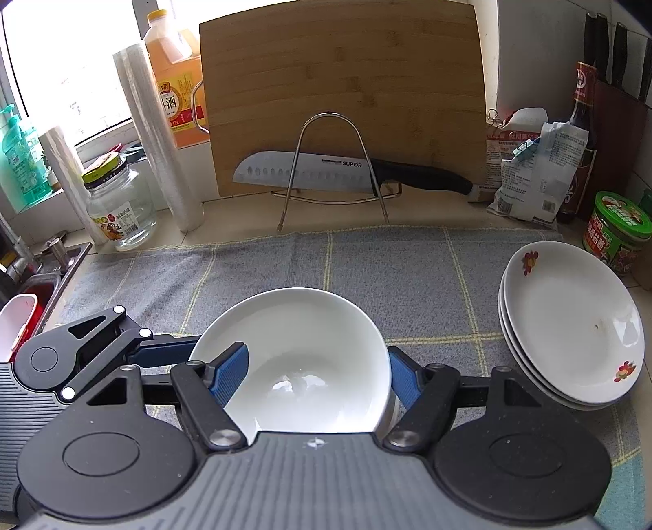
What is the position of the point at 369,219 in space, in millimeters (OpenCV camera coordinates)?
(71, -78, 389)

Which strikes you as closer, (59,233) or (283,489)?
(283,489)

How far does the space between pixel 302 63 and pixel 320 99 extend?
5.1cm

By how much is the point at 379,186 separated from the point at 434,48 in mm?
193

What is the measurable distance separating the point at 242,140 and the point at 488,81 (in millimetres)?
378

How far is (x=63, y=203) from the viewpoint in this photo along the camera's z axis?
485 millimetres

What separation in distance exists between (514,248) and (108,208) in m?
0.564

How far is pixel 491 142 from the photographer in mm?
346

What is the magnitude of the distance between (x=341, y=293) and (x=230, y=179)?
0.681 feet

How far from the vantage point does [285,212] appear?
38.7cm

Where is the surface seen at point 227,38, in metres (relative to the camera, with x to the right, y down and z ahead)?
(-0.110, -0.297, 0.277)

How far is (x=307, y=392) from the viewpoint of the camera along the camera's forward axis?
0.490ft

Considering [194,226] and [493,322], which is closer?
[493,322]

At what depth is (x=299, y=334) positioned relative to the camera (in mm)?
157

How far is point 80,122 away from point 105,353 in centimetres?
71.9

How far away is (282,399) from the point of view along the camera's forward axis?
0.496 feet

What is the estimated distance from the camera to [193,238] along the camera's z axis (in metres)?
0.422

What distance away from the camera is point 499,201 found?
0.356 metres

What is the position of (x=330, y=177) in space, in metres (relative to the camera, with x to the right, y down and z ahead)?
(0.017, -0.120, 0.349)

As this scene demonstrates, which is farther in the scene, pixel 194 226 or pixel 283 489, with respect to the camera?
pixel 194 226

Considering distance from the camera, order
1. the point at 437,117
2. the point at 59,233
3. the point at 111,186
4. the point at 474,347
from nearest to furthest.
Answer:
1. the point at 474,347
2. the point at 437,117
3. the point at 111,186
4. the point at 59,233

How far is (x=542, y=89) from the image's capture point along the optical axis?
29.0 cm

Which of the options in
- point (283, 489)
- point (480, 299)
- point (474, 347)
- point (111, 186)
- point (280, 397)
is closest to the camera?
point (283, 489)
